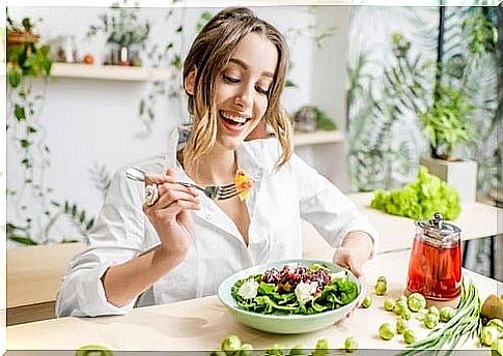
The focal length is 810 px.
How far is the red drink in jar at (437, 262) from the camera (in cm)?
121.2
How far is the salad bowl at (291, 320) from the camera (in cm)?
108.8
